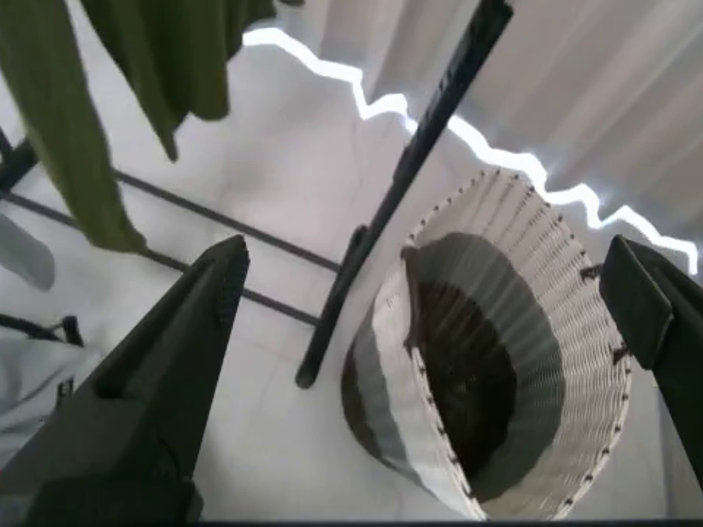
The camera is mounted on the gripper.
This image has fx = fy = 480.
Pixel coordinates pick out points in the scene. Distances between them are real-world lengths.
The spot at (624, 90) lies at a distance from the spot at (523, 82) of about 9.6 in.
The spot at (651, 132) lies at a distance from the spot at (652, 450) of about 31.3 in.
The spot at (561, 92) lies at a distance from the spot at (273, 136) of about 29.7 in.
From the lens, the spot at (624, 90) is about 43.5 in away.
Along the camera's viewing axis, the spot at (561, 92) is 46.8 in out.
Seen from the camera, the spot at (651, 132) lies at a depth of 45.6 in.
The camera sees the spot at (523, 82) at a depth of 47.4 in.
The spot at (214, 176) sits 45.0 in from the camera.
